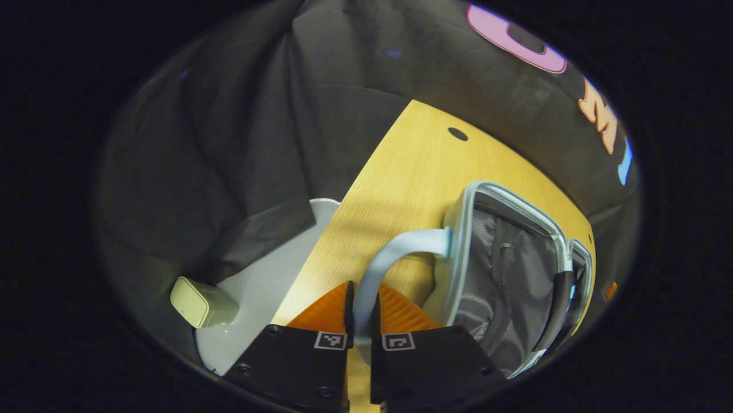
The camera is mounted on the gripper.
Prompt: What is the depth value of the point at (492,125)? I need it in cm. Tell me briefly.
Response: The depth of the point at (492,125) is 37 cm.

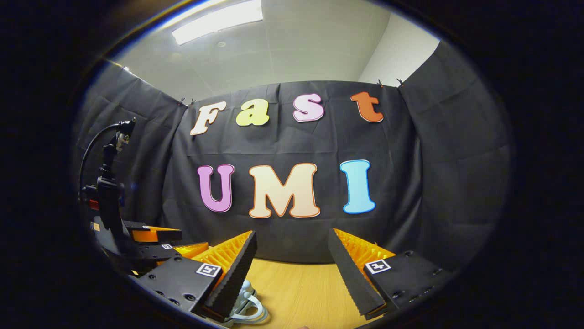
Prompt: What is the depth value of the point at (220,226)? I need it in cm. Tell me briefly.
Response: The depth of the point at (220,226) is 76 cm.

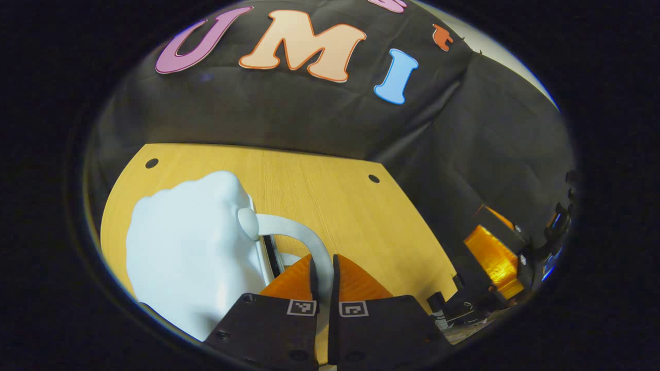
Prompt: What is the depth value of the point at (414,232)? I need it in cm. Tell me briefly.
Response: The depth of the point at (414,232) is 50 cm.

